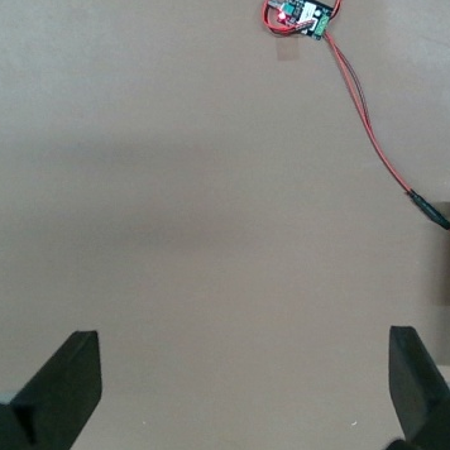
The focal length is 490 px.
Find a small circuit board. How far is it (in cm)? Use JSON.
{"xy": [297, 9], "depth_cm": 49.6}
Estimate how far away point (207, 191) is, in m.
0.54
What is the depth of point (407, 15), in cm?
50.1
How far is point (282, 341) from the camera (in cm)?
55.9
